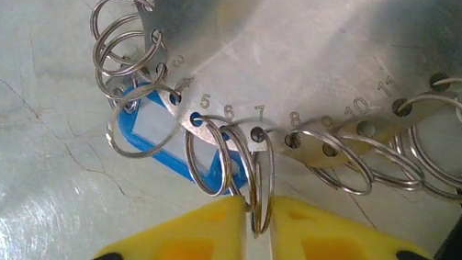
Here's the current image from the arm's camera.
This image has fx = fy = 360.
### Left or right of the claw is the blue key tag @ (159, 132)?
left

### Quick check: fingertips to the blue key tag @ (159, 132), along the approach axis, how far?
around 2.5 centimeters

